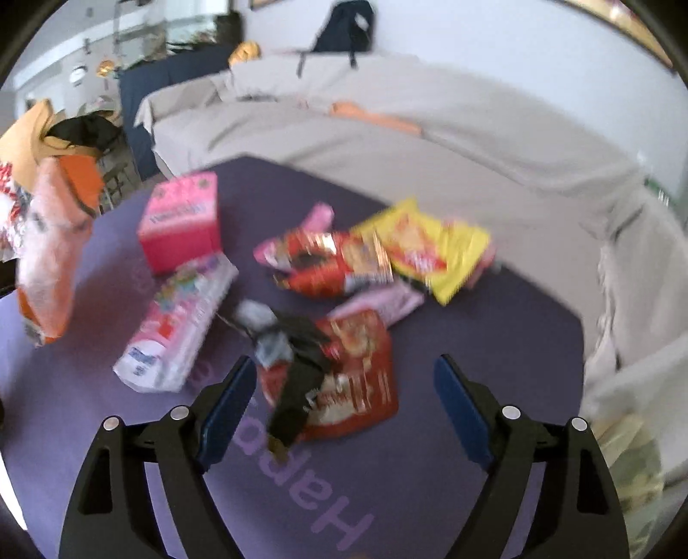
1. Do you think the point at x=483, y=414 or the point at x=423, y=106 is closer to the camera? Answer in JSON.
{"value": "point at x=483, y=414"}
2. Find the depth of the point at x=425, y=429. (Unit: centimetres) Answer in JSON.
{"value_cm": 13.9}
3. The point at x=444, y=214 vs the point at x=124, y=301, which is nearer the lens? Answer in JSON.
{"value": "point at x=124, y=301"}
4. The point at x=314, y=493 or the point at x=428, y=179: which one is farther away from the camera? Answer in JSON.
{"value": "point at x=428, y=179"}
